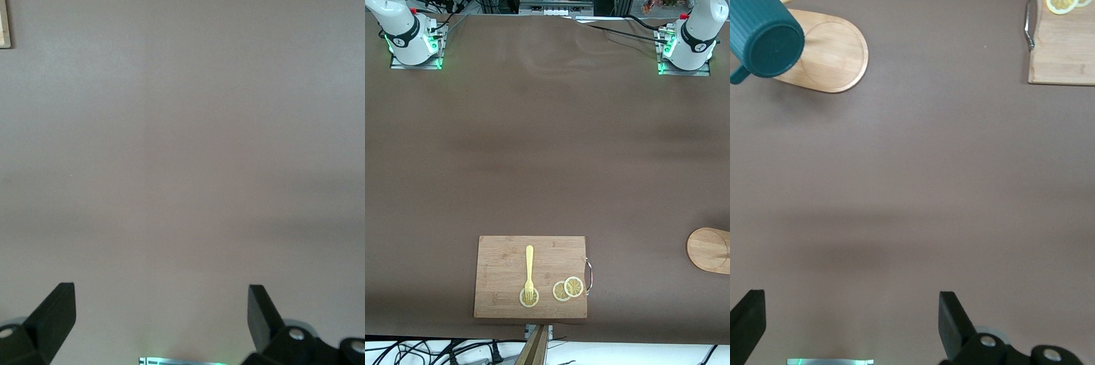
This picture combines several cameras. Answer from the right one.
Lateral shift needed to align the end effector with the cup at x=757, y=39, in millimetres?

left: 108 millimetres

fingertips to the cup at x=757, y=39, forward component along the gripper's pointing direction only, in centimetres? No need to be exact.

15 centimetres

